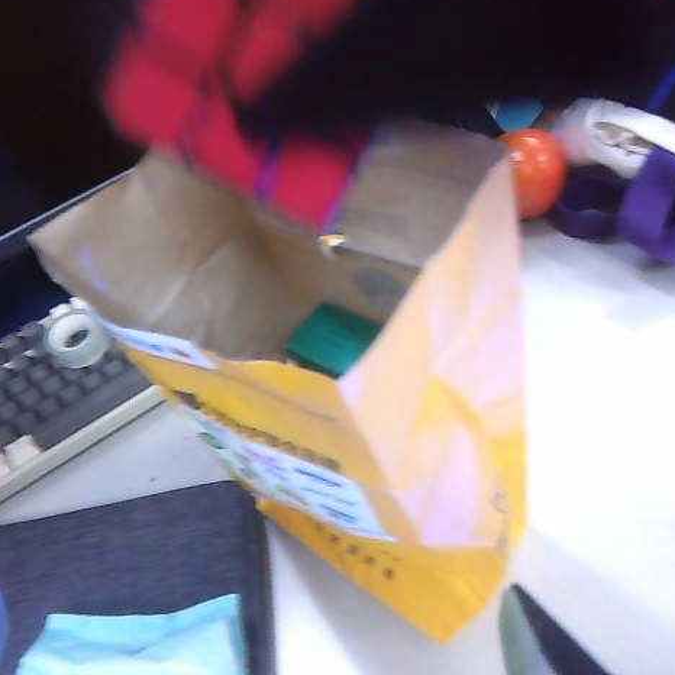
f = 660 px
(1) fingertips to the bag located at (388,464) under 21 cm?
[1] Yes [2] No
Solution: 1
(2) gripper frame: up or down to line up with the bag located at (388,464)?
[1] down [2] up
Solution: 1
